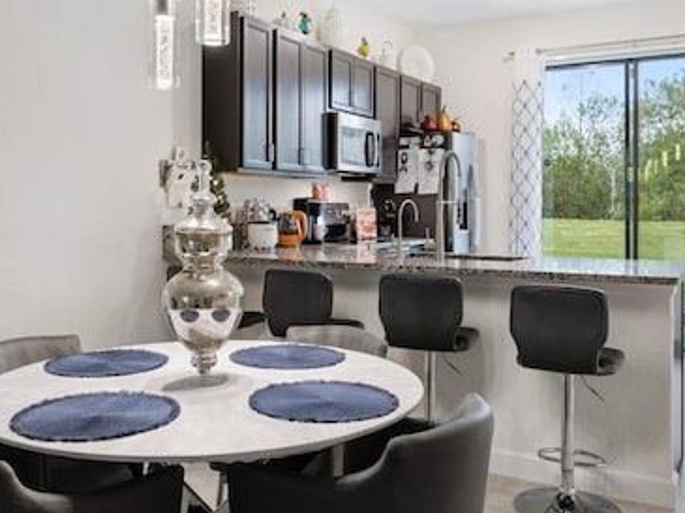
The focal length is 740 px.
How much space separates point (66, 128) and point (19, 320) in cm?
93

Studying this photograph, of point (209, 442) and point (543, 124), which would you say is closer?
point (209, 442)

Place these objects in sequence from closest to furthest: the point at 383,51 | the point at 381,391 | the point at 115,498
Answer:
the point at 115,498
the point at 381,391
the point at 383,51

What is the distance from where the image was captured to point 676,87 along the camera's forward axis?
20.4 ft

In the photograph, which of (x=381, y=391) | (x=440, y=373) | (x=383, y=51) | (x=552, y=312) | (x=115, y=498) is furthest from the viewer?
(x=383, y=51)

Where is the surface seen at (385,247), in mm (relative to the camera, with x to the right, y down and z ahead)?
(315, -75, 5445)

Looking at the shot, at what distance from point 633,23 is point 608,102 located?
69cm

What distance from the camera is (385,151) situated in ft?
19.7

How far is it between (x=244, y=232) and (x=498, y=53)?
136 inches

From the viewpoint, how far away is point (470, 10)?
21.1 ft

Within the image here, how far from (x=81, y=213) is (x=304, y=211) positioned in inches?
76.4

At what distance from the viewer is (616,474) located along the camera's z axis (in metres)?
3.27

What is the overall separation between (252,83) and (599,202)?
12.0 ft

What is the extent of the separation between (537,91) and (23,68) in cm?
463

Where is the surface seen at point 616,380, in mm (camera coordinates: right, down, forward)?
(1181, 529, 3261)

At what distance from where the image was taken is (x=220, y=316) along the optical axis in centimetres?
198

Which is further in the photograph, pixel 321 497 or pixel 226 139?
pixel 226 139

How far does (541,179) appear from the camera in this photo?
660 cm

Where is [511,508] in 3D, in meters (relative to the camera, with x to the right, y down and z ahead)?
(0.69, 1.03, 3.12)

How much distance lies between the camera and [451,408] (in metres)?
3.67

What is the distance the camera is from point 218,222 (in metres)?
2.03

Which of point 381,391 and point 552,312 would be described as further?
point 552,312

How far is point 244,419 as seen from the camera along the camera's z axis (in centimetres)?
171
